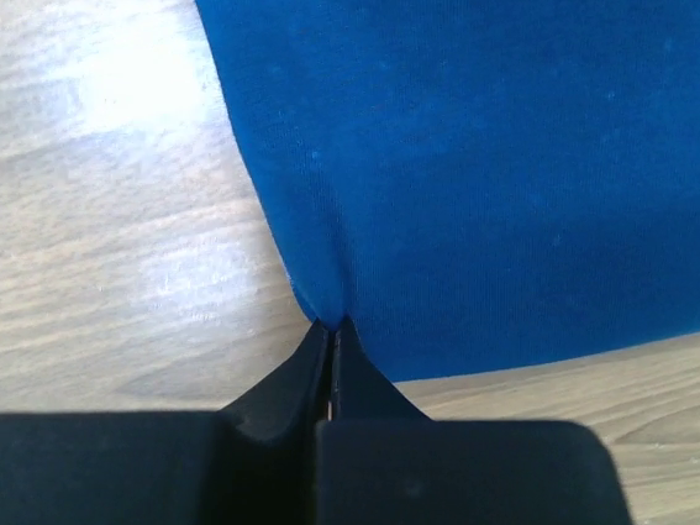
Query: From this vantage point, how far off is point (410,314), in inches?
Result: 5.9 in
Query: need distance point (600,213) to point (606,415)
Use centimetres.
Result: 7.9 cm
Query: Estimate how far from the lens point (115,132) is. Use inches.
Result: 5.1 in
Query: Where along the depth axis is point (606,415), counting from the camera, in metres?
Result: 0.172 m
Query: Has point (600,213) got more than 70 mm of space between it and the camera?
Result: yep
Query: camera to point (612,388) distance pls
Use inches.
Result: 6.6 in
